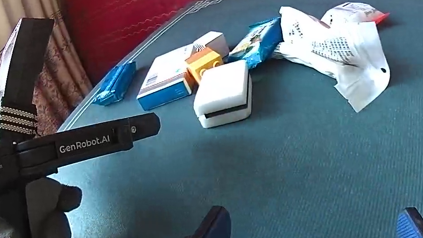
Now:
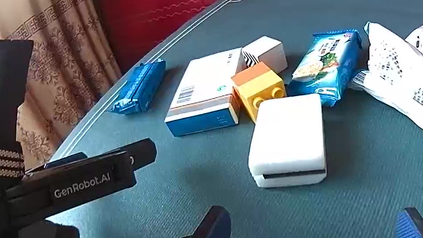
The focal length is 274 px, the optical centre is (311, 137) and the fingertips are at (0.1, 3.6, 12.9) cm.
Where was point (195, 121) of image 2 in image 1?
[159, 94]
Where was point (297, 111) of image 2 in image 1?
[228, 70]
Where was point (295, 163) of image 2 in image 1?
[225, 100]
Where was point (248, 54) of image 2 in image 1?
[198, 45]
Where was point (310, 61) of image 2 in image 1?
[243, 42]
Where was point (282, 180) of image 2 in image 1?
[219, 118]
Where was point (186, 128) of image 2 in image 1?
[152, 101]
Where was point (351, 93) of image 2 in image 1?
[274, 61]
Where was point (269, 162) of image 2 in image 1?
[207, 103]
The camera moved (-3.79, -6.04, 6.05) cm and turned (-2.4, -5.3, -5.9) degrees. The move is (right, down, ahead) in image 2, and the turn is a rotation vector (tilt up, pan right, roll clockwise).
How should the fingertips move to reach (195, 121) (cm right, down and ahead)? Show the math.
In image 1: (159, 94)
Lens distortion: too large to triangulate
Estimated depth ≈ 21.8 cm
Right of the camera ≈ -9.9 cm
Down from the camera ≈ -1.4 cm
From the fingertips = (right, down, depth) − fingertips = (-9.9, -1.4, 21.8) − (0.1, 3.6, 12.9) = (-10.0, -5.0, 8.9) cm
Between the fingers? no
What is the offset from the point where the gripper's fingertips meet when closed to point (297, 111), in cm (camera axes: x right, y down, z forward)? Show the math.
In image 1: (228, 70)
Lens distortion: too large to triangulate
Estimated depth ≈ 18.4 cm
Right of the camera = (x − centre x) × depth / focal length = (297 − 311) × 18.4 / 274 = -0.9 cm
Down from the camera = (y − centre y) × depth / focal length = (111 − 137) × 18.4 / 274 = -1.7 cm
From the fingertips = (right, down, depth) − fingertips = (-0.9, -1.7, 18.4) − (0.1, 3.6, 12.9) = (-1.0, -5.3, 5.5) cm
Between the fingers? no
